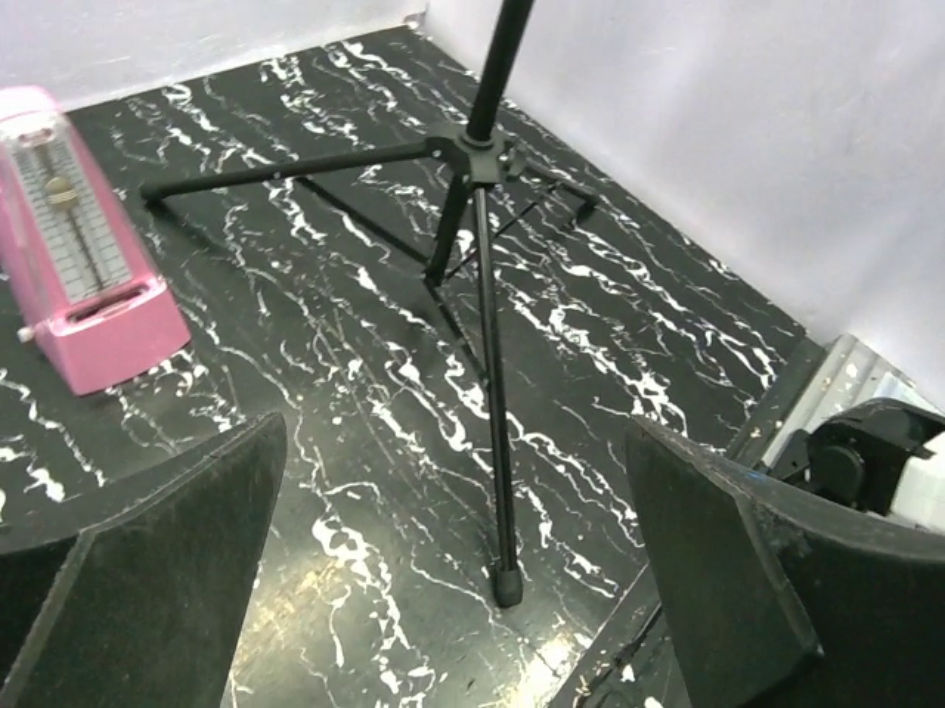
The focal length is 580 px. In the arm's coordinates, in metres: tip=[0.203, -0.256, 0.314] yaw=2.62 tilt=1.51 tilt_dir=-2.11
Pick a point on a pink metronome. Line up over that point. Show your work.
Pink metronome: at (104, 317)
Where the gripper would land: (339, 644)
Offset right in the image ≈ -0.194 m
Offset up in the image ≈ 0.186 m
Image right, in the arm's axes = (cos(yaw), sin(yaw)) = (cos(2.62), sin(2.62)) = (-0.867, 0.498)
Image up, in the arm's axes = (-sin(yaw), cos(yaw)) = (-0.498, -0.867)
Move = offset right × image right + offset up × image up = -0.194 × (-0.867, 0.498) + 0.186 × (-0.498, -0.867) = (0.076, -0.258) m
Goal = tip + move = (0.203, -0.256) + (0.076, -0.258) = (0.279, -0.514) m
Length of the move = √(0.076² + (-0.258)²) = 0.269 m
Lined up before moving (within 0.02 m)? 0.269 ≥ 0.02, so no
